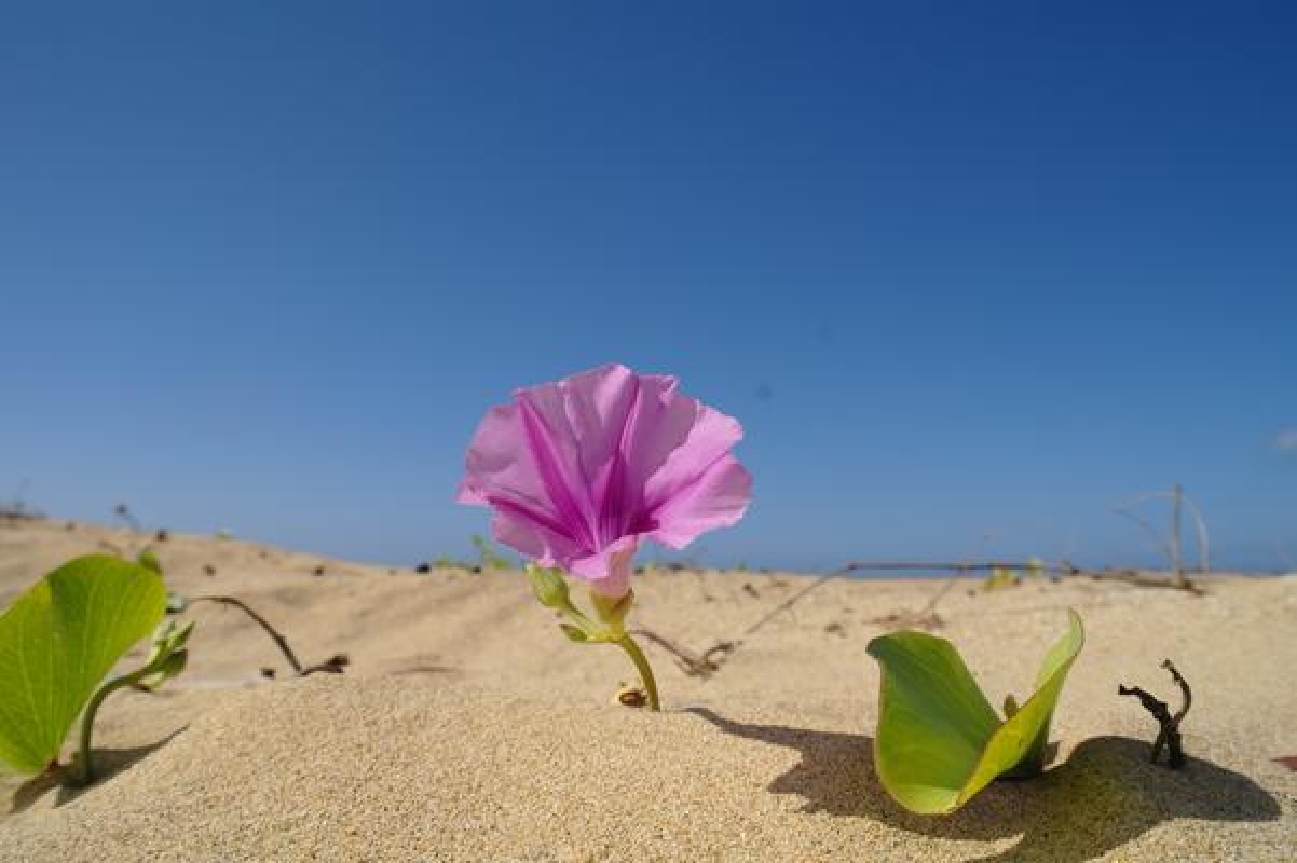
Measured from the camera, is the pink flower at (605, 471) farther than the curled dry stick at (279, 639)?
No
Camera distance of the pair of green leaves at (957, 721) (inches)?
9.3 in
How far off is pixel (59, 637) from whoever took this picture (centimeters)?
30.6 cm
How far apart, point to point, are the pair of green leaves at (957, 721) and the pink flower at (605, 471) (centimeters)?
9.3 cm
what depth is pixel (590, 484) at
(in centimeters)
26.9 cm
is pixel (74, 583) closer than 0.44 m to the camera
Yes
